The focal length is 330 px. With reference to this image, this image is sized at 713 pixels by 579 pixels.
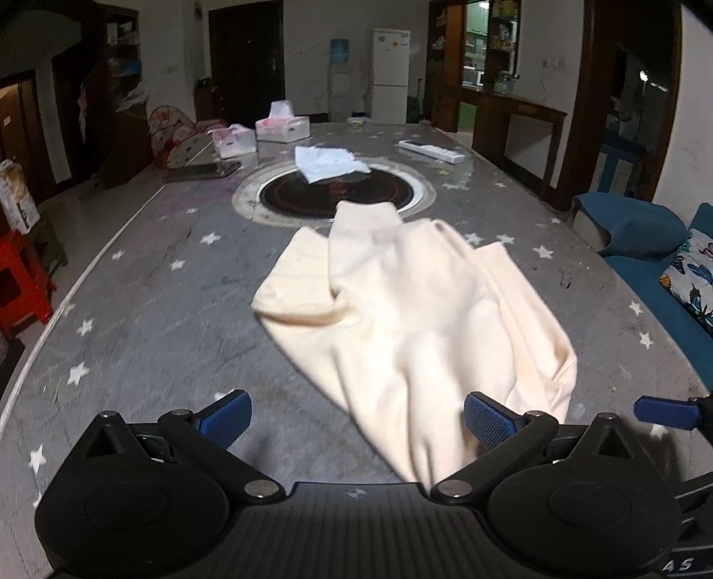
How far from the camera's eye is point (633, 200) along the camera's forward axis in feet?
3.217

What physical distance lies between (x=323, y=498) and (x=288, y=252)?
28.1 centimetres

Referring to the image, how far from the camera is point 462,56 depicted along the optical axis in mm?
3267

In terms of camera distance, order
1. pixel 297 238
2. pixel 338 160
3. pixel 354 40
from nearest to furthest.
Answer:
1. pixel 297 238
2. pixel 338 160
3. pixel 354 40

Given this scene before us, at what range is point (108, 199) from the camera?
2432 mm

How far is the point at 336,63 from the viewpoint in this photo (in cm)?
365.3

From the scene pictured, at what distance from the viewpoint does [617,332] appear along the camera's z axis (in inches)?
10.26

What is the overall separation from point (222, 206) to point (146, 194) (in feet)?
8.927

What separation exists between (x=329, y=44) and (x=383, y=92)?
3.661ft

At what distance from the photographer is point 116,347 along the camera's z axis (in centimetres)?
23.8

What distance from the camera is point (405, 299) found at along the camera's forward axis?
0.789 feet

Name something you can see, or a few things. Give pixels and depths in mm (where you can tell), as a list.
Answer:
- round black hob (334, 196)
- cream garment (401, 321): 234 mm

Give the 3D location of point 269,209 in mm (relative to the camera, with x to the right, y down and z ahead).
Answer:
(-125, -145, 438)

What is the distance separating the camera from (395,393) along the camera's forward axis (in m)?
0.195

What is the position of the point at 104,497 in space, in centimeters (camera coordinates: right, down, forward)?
(-5.1, 3.7, 4.3)

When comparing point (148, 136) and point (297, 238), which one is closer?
point (297, 238)

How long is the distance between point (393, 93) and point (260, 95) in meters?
1.857

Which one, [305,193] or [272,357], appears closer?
[272,357]
